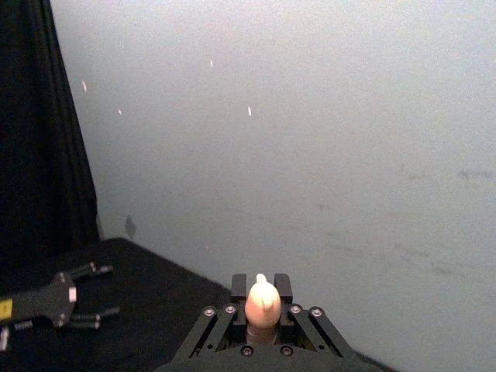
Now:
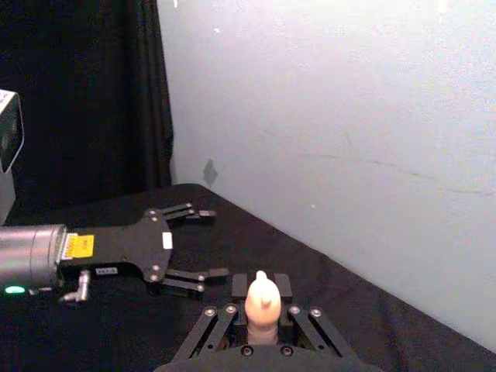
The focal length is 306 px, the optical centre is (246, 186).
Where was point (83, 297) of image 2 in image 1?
[4, 349]
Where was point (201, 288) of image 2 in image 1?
[97, 326]
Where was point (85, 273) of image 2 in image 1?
[5, 329]
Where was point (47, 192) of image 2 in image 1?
out of view
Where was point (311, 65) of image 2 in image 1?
[187, 142]
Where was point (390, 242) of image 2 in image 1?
[256, 267]
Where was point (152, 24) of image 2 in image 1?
[66, 103]
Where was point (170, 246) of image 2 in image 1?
[74, 298]
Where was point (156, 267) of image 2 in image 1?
[62, 315]
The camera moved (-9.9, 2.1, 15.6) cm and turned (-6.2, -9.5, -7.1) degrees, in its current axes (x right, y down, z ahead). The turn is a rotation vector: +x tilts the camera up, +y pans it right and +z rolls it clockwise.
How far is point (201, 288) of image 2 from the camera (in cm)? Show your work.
In image 1: (97, 326)
Lens distortion: small
Without the rotation = (97, 326) rotated by (6.2, 9.5, 7.1) degrees = (147, 266)
Parallax in x = 147 - 201 = -54 px
Pixels from centre = 147 - 246 = -99 px
Depth = (focal length · move right - pixels from centre · move ahead) / parallax = (306 · (-9.9) - (-99) · 15.6) / (-54) = (-3029.4 - (-1544.4)) / (-54) = -1485 / (-54) = 27.5 cm
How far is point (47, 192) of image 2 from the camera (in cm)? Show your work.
In image 1: out of view, so can't triangulate
Depth ≈ 78.2 cm
